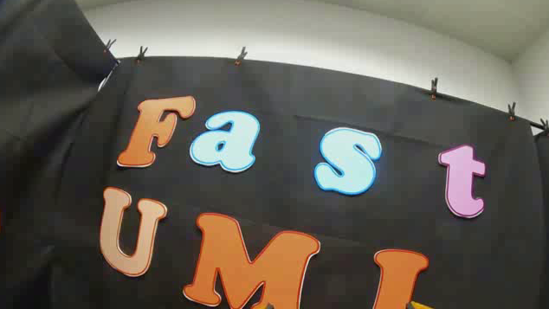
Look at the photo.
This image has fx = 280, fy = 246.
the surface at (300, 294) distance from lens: 66 cm.
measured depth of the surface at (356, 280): 66 cm.
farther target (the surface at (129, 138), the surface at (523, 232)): The surface at (129, 138).
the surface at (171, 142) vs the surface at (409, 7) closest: The surface at (171, 142).
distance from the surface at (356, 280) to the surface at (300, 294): 16 cm.
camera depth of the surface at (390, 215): 73 cm.
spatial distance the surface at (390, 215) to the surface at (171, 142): 79 cm.
